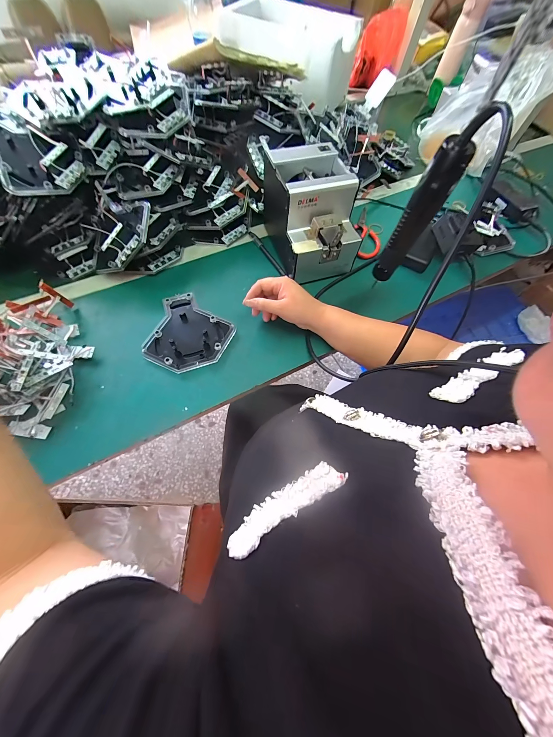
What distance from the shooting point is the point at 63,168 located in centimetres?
46.8

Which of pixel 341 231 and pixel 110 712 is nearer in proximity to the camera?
pixel 110 712

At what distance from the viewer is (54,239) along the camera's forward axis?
19.98 inches

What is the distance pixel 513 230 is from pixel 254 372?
0.733 metres

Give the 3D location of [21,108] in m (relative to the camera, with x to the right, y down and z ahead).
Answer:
(-0.425, -0.433, 0.443)

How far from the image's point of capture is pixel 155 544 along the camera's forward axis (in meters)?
0.673

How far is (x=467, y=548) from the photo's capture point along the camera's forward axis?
0.111 metres

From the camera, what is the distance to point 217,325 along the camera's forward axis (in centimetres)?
46.5

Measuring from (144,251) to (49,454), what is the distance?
1.169ft

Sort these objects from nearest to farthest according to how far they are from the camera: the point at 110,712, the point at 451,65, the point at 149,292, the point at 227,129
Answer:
the point at 110,712
the point at 149,292
the point at 227,129
the point at 451,65

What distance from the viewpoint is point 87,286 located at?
503 mm

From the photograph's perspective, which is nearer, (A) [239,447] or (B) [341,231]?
(B) [341,231]

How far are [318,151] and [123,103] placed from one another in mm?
354

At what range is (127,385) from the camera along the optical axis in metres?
0.418

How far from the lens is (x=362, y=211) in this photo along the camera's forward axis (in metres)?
0.642

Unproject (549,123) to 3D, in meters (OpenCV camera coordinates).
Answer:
(0.970, -0.871, 0.944)

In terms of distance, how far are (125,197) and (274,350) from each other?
1.290 feet

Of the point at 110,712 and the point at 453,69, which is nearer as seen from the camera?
the point at 110,712

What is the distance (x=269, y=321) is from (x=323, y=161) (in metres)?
0.300

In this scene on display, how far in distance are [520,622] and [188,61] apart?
0.865m

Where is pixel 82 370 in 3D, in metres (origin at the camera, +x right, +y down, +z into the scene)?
(-0.307, 0.003, 0.421)

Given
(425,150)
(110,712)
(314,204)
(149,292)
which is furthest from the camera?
(425,150)

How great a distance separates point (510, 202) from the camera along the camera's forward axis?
2.133 ft
